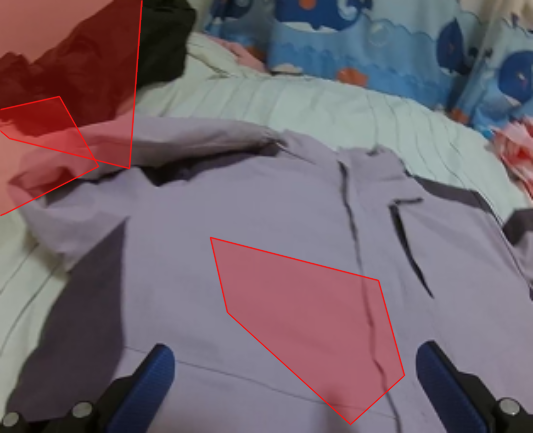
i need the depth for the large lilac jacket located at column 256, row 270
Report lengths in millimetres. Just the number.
247

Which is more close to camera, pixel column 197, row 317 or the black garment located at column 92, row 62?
pixel column 197, row 317

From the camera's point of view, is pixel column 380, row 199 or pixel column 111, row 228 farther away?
pixel column 380, row 199

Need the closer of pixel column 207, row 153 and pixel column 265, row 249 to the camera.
pixel column 265, row 249

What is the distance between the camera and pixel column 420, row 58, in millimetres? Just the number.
806

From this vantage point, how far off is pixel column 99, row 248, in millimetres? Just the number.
234

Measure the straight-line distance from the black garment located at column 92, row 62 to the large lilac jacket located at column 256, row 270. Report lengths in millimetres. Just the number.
460

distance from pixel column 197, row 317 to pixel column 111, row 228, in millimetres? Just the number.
125

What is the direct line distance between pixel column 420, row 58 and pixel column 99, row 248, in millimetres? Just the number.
1034

